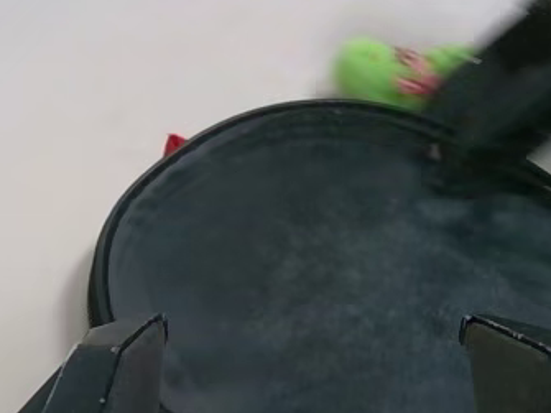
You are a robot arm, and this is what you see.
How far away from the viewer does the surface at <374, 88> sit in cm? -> 29 centimeters
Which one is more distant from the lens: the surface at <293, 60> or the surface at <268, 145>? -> the surface at <293, 60>
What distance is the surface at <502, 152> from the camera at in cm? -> 25 centimeters
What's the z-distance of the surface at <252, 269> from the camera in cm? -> 22 centimeters
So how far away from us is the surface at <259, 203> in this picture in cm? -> 25 centimeters
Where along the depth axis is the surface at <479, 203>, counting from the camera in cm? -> 25 centimeters
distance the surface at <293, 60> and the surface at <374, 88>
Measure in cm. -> 8 centimeters
